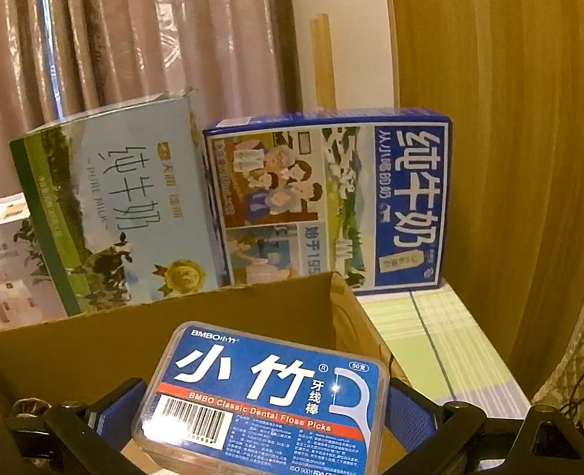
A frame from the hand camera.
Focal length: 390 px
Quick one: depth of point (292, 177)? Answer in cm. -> 44.3
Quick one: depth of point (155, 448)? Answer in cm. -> 10.0
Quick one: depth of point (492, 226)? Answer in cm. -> 60.3
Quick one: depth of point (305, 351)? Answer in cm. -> 12.5
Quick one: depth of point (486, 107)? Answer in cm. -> 52.2
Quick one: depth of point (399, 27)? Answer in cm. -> 46.7
